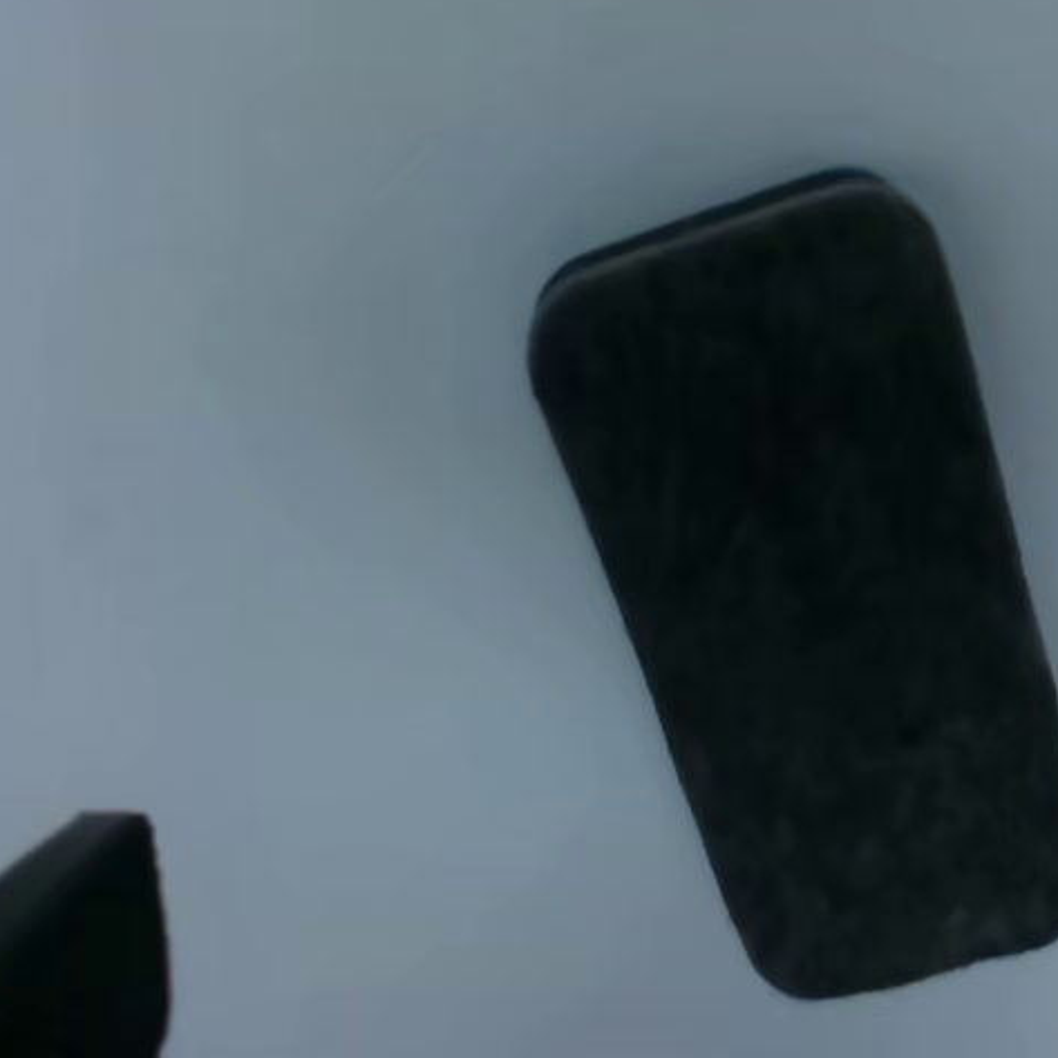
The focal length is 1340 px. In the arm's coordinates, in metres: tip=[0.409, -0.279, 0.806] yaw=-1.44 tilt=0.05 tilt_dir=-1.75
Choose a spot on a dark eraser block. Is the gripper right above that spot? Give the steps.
Dark eraser block: pixel (752, 370)
Spot straight below the gripper: (590, 560)
Error right in the image ≈ 0.021 m
Error up in the image ≈ 0.027 m
Image right, in the arm's axes = (cos(yaw), sin(yaw)) = (cos(-1.44), sin(-1.44)) = (0.130, -0.991)
Image up, in the arm's axes = (-sin(yaw), cos(yaw)) = (0.991, 0.130)
Move = error right · image right + error up · image up = 0.021 · (0.130, -0.991) + 0.027 · (0.991, 0.130) = (0.029, -0.017) m
New position = tip + move = (0.409, -0.279) + (0.029, -0.017) = (0.438, -0.296) m
Distance to move = √(0.029² + (-0.017)²) = 0.034 m
Lined up (within 0.02 m)? 0.034 ≥ 0.02, so no
